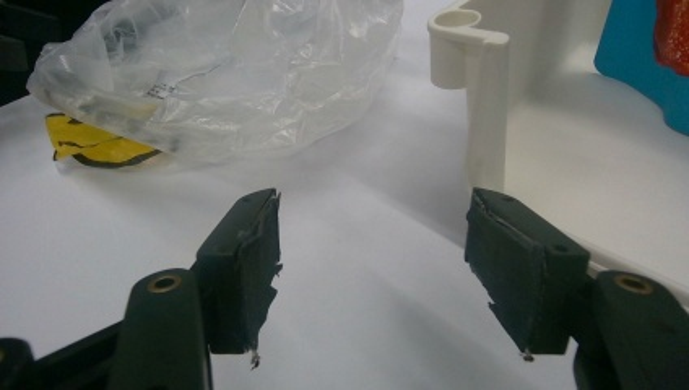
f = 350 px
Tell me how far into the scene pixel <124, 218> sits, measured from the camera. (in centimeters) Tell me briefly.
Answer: The distance between the lens and pixel <124, 218> is 21.6 centimeters.
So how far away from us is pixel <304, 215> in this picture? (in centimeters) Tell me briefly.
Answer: In camera coordinates, pixel <304, 215> has a depth of 19.2 centimeters.
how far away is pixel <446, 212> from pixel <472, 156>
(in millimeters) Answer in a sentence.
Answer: The real-world distance between pixel <472, 156> and pixel <446, 212> is approximately 45 millimeters.
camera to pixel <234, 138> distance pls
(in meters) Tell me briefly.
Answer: Measured from the camera, pixel <234, 138> is 0.227 meters away.
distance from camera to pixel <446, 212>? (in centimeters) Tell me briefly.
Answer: The camera is separated from pixel <446, 212> by 17.7 centimeters.
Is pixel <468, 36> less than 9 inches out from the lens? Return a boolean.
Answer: True
